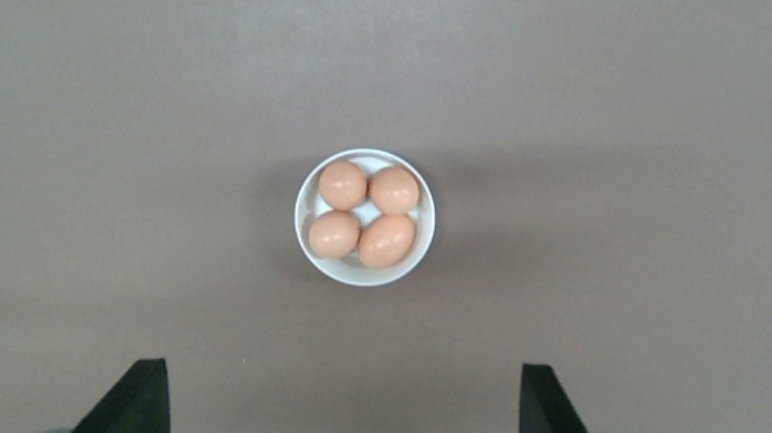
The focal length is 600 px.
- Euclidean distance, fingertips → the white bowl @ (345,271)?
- 36.4 cm
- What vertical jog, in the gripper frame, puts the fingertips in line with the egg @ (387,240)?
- down: 4.9 cm
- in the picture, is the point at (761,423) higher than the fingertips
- no
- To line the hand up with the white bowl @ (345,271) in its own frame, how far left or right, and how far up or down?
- left: 2.4 cm / down: 8.0 cm
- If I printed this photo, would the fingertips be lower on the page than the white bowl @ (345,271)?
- yes
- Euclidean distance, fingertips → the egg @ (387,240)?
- 34.3 cm
